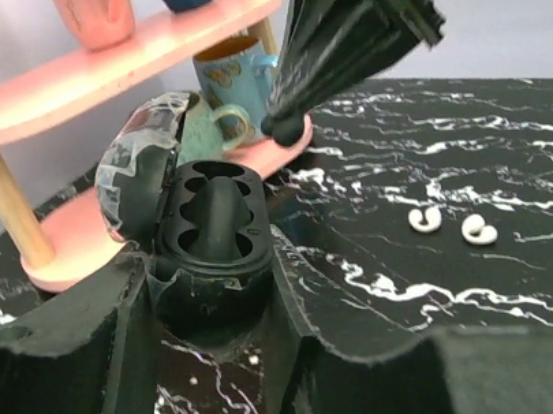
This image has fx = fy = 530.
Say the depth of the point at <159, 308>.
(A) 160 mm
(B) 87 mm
(B) 87 mm
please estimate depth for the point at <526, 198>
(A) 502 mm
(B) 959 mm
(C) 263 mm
(A) 502 mm
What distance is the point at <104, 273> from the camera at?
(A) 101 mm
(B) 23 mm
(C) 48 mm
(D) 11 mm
(A) 101 mm
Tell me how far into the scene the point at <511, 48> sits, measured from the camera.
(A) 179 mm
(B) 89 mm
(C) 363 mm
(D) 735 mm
(D) 735 mm
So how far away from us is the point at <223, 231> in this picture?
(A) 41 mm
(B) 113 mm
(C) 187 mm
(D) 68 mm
(B) 113 mm
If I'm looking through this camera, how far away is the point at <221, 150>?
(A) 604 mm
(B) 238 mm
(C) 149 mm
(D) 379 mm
(A) 604 mm
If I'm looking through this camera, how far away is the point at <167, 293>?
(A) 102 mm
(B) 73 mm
(A) 102 mm
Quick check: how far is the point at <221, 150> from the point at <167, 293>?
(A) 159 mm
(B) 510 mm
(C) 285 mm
(B) 510 mm
